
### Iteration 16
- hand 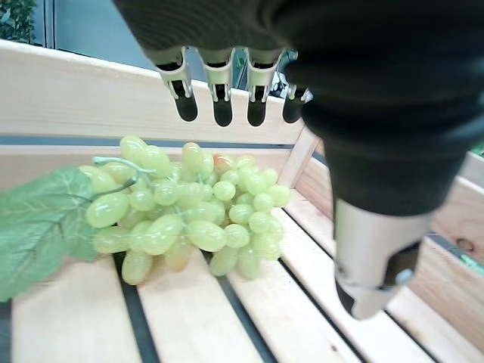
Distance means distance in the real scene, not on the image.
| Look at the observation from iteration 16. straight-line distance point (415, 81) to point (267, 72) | 4 inches |

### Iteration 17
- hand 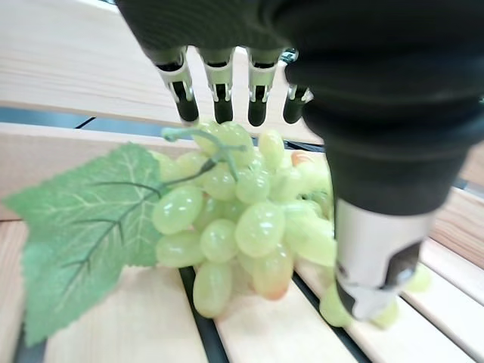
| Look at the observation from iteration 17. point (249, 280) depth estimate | 5 inches |
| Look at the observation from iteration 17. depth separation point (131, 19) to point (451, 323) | 3 inches |
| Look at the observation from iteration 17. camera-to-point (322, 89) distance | 2 inches |
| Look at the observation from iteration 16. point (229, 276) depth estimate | 9 inches |
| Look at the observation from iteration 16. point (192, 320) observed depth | 7 inches |
